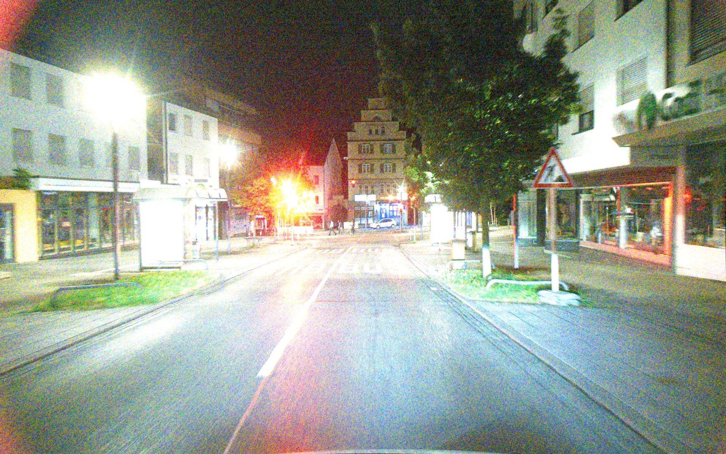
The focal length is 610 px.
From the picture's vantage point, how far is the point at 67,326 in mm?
9868

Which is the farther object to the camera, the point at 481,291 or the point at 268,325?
the point at 481,291

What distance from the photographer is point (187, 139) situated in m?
46.7

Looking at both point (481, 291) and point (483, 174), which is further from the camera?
point (483, 174)

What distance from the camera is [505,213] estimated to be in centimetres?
6953

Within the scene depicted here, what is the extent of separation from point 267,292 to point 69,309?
445cm

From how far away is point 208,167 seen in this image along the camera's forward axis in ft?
166

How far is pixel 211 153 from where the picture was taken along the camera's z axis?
168 ft

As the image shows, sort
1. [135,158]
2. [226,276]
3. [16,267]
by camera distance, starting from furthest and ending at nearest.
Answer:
[135,158], [16,267], [226,276]

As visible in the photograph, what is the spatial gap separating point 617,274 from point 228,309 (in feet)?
31.8

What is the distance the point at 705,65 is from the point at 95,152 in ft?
104

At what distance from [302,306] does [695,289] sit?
294 inches

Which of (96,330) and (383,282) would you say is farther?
(383,282)

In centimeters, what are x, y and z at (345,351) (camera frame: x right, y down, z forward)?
(-29, 150, 751)

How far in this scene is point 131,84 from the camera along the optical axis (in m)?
40.6

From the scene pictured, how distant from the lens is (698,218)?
15035mm

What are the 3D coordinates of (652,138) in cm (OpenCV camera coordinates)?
(624, -178, 1344)

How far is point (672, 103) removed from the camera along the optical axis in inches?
479

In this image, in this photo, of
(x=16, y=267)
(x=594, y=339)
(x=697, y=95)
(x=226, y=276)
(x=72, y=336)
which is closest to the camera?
(x=594, y=339)

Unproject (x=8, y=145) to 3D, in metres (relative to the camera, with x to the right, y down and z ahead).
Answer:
(-16.78, -3.44, 28.43)

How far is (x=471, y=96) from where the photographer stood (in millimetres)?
13315

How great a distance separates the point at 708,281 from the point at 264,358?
10271mm

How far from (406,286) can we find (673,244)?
692cm
